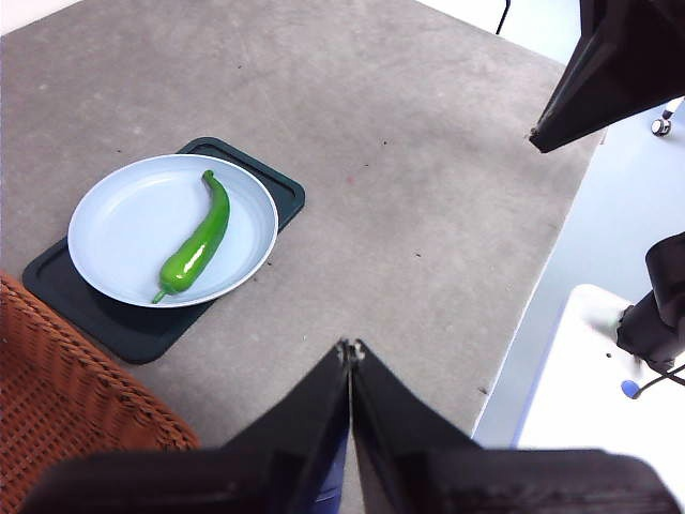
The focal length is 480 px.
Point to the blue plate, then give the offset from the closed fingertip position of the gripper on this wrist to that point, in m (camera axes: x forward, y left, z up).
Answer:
[118,230], offset (0.376, 0.242, 0.055)

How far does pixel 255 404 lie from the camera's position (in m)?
0.42

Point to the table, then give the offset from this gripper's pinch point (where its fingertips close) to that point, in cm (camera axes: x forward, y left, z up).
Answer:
[428, 203], offset (46.2, -9.6, 9.3)

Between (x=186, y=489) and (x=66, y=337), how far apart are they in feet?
1.25

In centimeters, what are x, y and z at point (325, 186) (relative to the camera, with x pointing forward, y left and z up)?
(58.9, 3.0, 8.6)

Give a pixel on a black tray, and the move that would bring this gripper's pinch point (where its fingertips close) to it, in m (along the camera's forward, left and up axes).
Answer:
(128, 332), offset (0.312, 0.202, -0.041)

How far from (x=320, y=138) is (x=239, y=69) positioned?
17.7 cm

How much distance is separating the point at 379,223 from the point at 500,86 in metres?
0.36

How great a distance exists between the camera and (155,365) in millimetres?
433

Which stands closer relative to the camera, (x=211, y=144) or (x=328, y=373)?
(x=328, y=373)

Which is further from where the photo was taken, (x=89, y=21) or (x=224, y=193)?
(x=89, y=21)

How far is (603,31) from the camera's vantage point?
0.19 meters

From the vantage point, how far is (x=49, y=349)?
1.259 ft

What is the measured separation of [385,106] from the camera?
2.282 feet

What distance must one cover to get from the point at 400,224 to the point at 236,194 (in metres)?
0.19

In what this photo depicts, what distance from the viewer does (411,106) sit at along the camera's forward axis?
0.70m

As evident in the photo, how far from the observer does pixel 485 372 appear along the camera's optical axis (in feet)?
1.55

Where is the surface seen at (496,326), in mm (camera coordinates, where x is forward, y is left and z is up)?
(504, -151, -71)

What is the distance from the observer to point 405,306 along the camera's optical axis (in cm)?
50.2

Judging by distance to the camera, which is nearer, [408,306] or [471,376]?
[471,376]

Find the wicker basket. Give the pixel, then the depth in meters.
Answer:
(64, 418), 0.389 meters
